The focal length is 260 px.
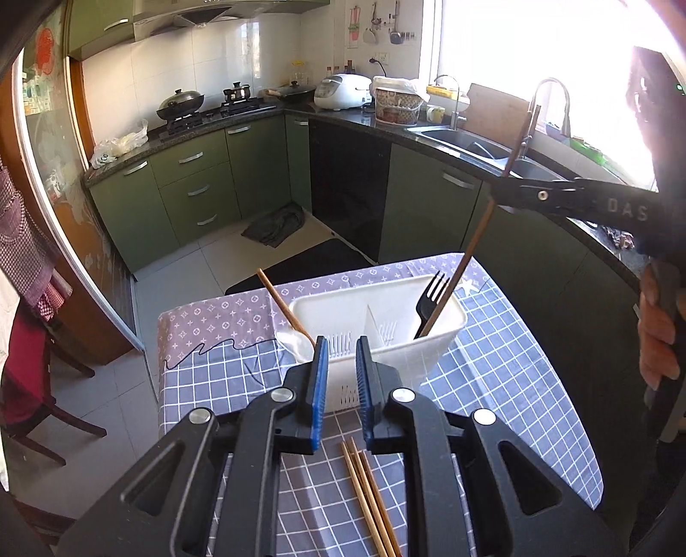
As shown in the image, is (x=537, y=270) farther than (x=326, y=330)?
Yes

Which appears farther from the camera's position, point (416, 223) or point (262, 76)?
point (262, 76)

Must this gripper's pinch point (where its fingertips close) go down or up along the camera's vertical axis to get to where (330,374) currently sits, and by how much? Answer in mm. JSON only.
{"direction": "down", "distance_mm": 39}

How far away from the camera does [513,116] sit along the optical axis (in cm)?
85.1

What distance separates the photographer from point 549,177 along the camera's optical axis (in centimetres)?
78.7

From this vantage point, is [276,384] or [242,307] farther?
[242,307]

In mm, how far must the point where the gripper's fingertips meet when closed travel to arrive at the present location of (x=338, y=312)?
107

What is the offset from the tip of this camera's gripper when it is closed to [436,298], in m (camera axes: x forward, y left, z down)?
(0.100, -0.087, -0.019)

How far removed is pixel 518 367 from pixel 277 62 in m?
2.355

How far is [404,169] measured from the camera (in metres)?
0.950

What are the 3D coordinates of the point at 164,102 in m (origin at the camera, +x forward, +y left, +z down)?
(1.040, 1.060, -1.074)

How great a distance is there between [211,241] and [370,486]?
179.7cm

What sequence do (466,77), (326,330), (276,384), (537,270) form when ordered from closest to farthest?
(326,330) < (276,384) < (537,270) < (466,77)

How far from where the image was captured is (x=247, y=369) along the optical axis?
33.6cm

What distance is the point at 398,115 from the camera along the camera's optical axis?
3.147 feet

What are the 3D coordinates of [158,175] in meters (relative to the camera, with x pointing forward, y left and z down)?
(1.138, 1.027, -0.596)

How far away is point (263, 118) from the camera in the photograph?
1.350 metres

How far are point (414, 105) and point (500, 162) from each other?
1.484ft

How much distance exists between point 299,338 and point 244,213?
5.665ft

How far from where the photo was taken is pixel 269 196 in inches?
69.39

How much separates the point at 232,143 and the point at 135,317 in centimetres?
116.9

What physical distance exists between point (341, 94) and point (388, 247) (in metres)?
0.864

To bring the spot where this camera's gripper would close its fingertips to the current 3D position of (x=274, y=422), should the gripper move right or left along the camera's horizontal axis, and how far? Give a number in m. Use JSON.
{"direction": "left", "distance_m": 0.019}

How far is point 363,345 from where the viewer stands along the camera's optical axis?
0.112m

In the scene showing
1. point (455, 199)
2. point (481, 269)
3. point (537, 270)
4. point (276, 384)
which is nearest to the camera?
point (276, 384)

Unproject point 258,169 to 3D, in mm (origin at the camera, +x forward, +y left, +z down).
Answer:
(1570, 539, -733)

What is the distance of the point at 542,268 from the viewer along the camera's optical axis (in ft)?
2.134
